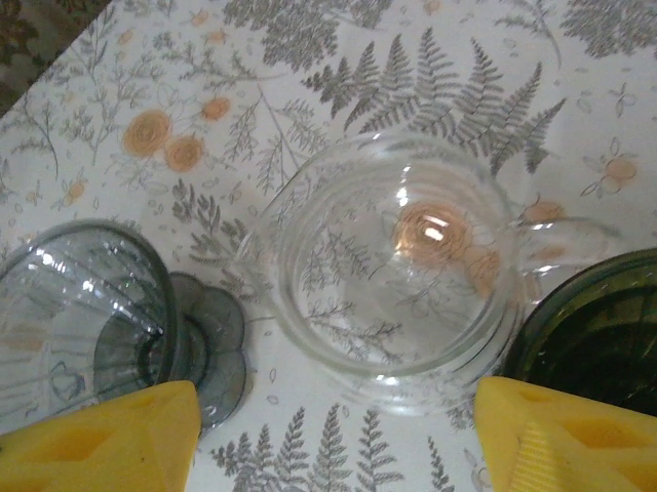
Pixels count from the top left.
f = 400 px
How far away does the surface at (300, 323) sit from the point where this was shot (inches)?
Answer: 8.5 inches.
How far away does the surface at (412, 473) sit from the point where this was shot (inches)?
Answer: 7.1 inches.
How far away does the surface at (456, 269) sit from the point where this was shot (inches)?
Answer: 8.1 inches.
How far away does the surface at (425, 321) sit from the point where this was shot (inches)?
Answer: 7.9 inches.
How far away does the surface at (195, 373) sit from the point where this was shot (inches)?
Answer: 8.5 inches.
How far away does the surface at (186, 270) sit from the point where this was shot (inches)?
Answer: 9.7 inches.
